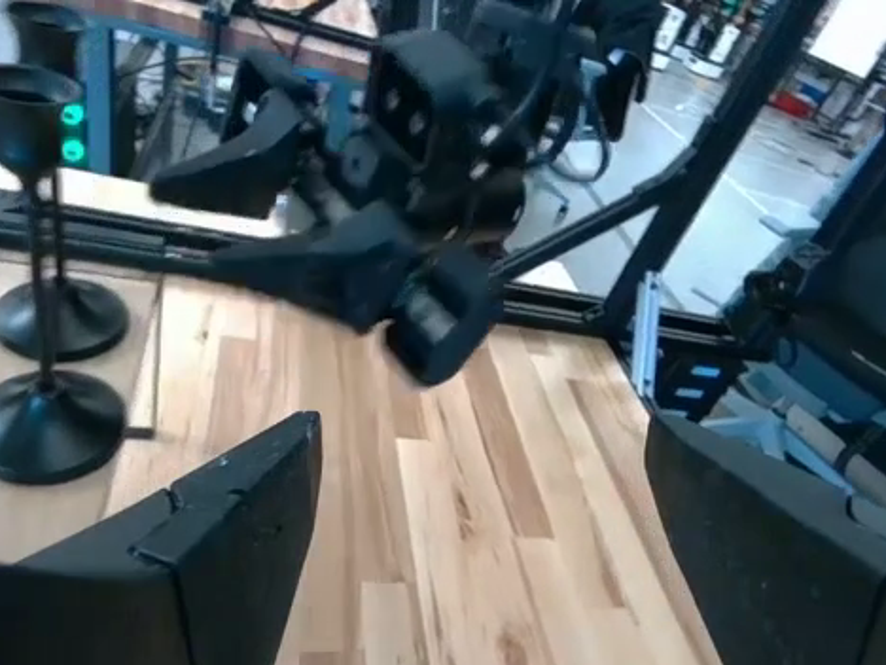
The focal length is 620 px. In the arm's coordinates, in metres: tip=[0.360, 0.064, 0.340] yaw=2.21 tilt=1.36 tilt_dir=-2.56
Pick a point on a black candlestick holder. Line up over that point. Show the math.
Black candlestick holder: pixel (46, 419)
Spot straight below the gripper: below the image
Gap right in the image ≈ -0.158 m
Gap up in the image ≈ 0.138 m
Image right, in the arm's axes = (cos(yaw), sin(yaw)) = (cos(2.21), sin(2.21)) = (-0.597, 0.803)
Image up, in the arm's axes = (-sin(yaw), cos(yaw)) = (-0.803, -0.597)
Move = gap right · image right + gap up · image up = -0.158 · (-0.597, 0.803) + 0.138 · (-0.803, -0.597) = (-0.016, -0.209) m
New position = tip + move = (0.360, 0.064) + (-0.016, -0.209) = (0.344, -0.145) m
Length of the move = √((-0.016)² + (-0.209)²) = 0.210 m
Lined up to begin with (within 0.02 m)? 0.210 ≥ 0.02, so no
